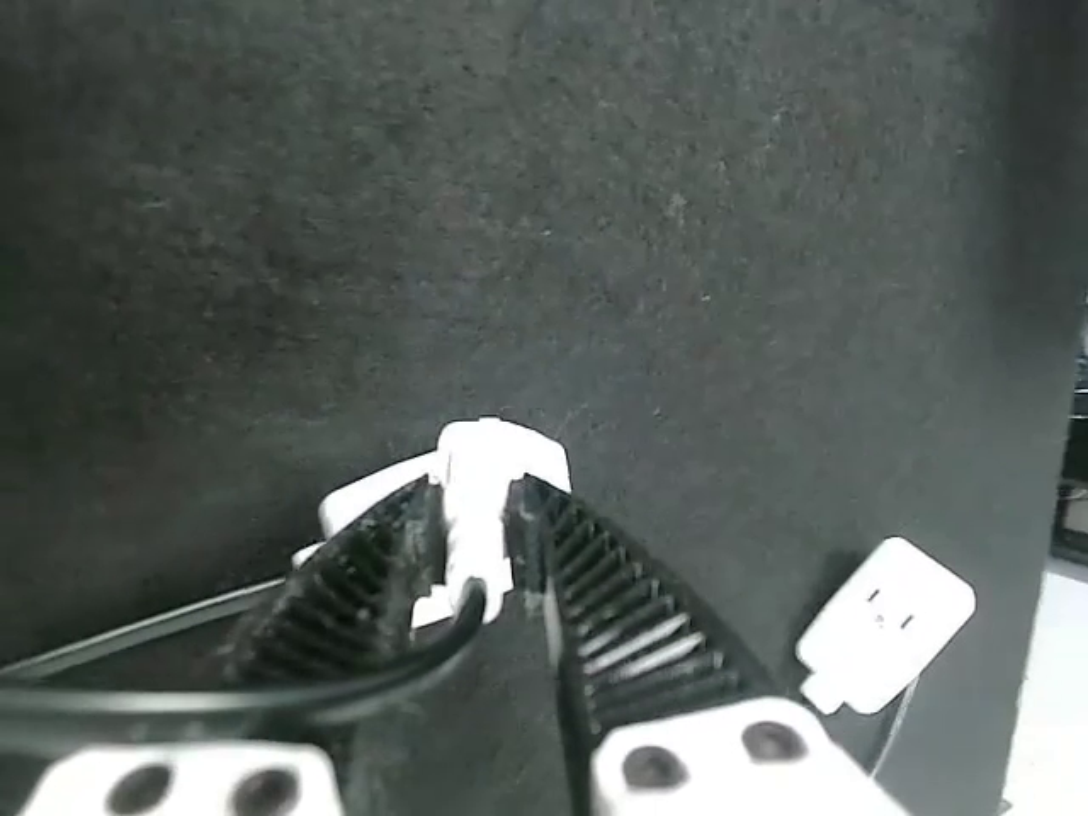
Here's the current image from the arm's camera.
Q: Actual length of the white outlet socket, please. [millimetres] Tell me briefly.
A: About 58 mm.
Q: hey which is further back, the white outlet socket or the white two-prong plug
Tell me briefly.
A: The white outlet socket, I'd say.
